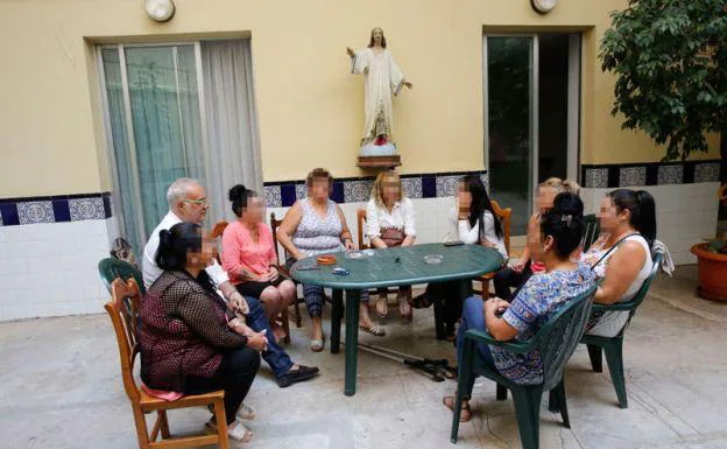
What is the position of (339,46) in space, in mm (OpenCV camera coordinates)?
(-187, -1397, 3990)

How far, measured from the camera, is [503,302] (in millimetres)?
2020

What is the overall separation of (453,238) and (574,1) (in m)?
2.38

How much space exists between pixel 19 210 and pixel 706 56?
511 cm

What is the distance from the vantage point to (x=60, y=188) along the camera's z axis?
394 centimetres

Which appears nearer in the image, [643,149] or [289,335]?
[289,335]

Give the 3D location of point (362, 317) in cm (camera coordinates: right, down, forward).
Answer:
(0, 64, 348)

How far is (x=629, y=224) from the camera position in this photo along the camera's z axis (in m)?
2.30

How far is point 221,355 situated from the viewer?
1978 millimetres

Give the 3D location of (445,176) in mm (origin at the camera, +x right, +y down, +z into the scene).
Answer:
(686, -399, 4250)

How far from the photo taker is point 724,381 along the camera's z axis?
257 cm

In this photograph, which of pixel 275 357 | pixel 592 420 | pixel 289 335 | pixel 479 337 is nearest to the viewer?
pixel 479 337

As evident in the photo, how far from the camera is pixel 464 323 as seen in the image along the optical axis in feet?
7.14

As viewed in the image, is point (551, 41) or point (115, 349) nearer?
point (115, 349)

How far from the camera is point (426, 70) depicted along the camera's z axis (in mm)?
4117

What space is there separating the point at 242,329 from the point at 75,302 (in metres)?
2.57

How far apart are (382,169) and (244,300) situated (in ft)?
6.02

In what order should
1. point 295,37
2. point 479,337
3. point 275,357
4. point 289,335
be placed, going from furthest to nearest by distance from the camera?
point 295,37 → point 289,335 → point 275,357 → point 479,337

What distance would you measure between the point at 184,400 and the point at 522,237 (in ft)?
11.8

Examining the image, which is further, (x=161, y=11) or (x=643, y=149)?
(x=643, y=149)

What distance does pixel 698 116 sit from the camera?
11.6 ft

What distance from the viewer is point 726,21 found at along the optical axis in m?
3.23

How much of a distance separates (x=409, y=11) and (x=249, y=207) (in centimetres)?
215
